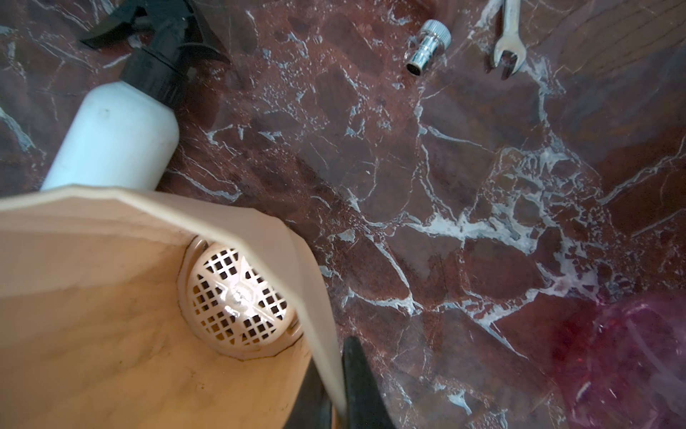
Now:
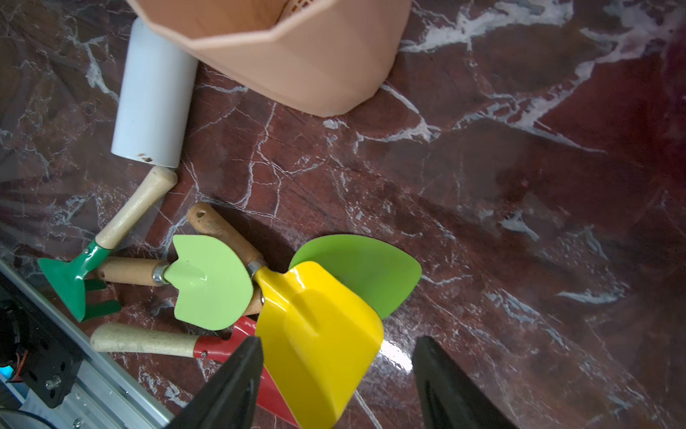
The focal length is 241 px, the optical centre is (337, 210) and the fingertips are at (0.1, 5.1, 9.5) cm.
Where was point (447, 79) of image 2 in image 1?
[439, 266]
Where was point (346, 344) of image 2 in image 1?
out of view
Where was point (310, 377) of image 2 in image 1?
out of view
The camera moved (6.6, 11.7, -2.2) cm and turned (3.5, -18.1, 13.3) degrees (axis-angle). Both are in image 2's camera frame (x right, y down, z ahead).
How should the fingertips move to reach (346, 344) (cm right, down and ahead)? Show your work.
Match in image 1: out of view, so can't triangulate
Estimated depth: about 14.4 cm
Right of the camera: about 0.5 cm
Down from the camera: about 7.4 cm
Offset = (right, down, depth) - fingertips = (0.5, 7.4, 14.4) - (0.1, 5.1, 9.5) = (0.4, 2.3, 4.9) cm
Would closing now pinch that exact spot? no
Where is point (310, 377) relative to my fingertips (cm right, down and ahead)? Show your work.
Match in image 1: out of view, so can't triangulate
Estimated depth: about 14.2 cm
Right of the camera: about -1.6 cm
Down from the camera: about 9.2 cm
Offset = (right, down, depth) - fingertips = (-1.6, 9.2, 14.2) - (0.1, 5.1, 9.5) = (-1.7, 4.1, 4.7) cm
Would closing now pinch that exact spot? no
